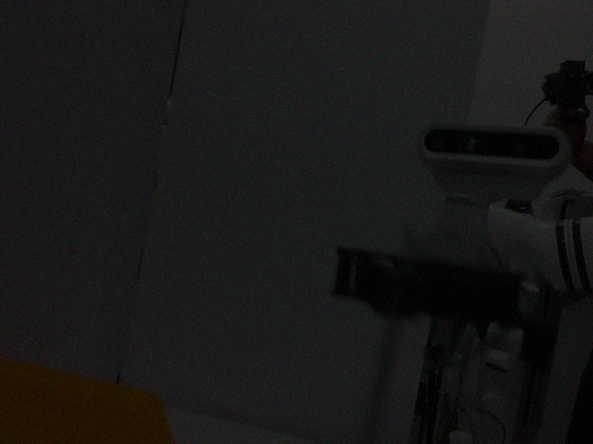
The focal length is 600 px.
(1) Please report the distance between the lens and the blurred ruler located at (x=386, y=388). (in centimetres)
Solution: 77.3
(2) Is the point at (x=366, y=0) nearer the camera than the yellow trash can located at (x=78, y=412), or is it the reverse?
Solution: yellow trash can located at (x=78, y=412)
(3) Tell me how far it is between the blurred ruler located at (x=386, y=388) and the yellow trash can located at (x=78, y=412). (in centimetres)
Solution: 42.1
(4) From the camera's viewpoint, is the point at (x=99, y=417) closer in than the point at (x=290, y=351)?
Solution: Yes
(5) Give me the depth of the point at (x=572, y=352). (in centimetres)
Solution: 189.9
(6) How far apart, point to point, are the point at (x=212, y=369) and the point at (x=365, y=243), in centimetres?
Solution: 26.9
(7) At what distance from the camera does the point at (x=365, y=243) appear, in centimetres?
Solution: 77.5
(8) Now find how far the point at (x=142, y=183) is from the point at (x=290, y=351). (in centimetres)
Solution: 29.7
